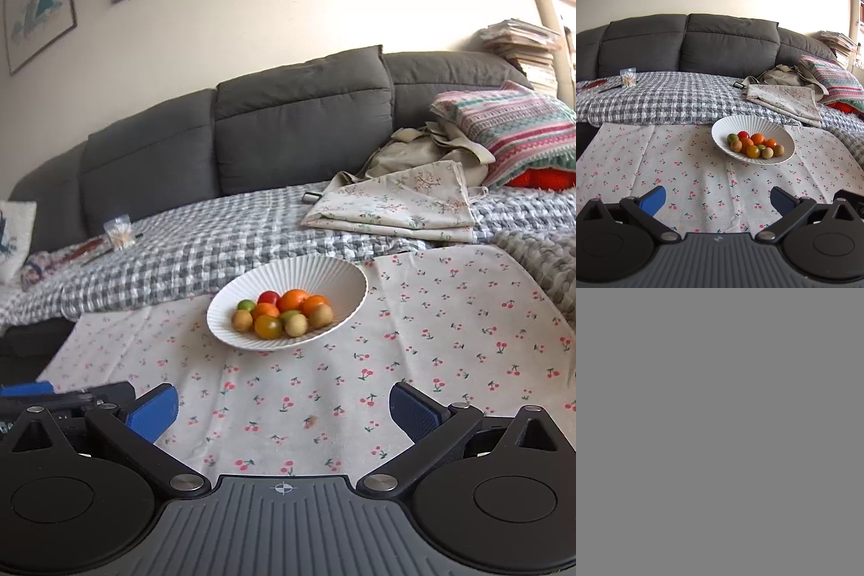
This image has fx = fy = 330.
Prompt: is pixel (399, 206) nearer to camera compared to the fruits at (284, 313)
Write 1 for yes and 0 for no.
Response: 0

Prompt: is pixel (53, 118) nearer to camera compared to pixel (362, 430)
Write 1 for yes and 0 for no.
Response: 0

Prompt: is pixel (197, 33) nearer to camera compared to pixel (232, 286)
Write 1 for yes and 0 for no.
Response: 0

